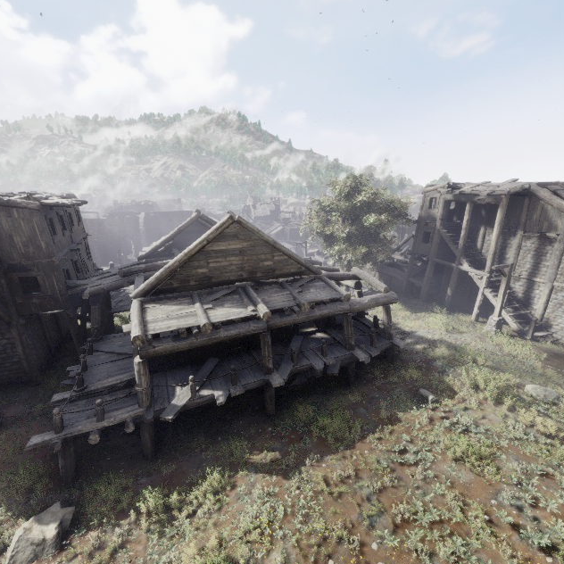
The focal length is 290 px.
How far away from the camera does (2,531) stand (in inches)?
302

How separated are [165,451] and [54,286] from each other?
10.3 meters

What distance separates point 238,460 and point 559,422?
11.3 meters

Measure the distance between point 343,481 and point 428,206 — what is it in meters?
22.6

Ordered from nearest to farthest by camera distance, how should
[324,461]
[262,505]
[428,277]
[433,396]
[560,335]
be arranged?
1. [262,505]
2. [324,461]
3. [433,396]
4. [560,335]
5. [428,277]

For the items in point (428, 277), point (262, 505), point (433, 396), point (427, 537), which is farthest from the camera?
point (428, 277)

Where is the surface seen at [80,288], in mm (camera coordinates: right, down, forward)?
(-10446, 354, 14761)

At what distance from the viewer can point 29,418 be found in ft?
39.4

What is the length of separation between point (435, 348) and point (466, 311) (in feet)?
38.2

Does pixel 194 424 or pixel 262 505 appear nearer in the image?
pixel 262 505

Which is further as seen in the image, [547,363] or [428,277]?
[428,277]

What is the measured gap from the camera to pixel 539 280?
18945 millimetres

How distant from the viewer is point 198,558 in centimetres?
675

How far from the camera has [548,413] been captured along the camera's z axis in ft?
33.7

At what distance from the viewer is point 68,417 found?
958 cm

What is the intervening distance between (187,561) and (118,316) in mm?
21290

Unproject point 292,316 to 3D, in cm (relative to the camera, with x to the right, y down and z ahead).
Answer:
(41, 142, 1177)

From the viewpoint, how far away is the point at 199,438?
10.8 meters

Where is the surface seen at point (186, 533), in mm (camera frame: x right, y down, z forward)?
(-2529, 6670, 7523)

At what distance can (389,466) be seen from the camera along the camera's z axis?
867 centimetres

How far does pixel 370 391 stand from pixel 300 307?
508 centimetres

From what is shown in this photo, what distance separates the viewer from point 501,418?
9.92m

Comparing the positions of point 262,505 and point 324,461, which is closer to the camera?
point 262,505
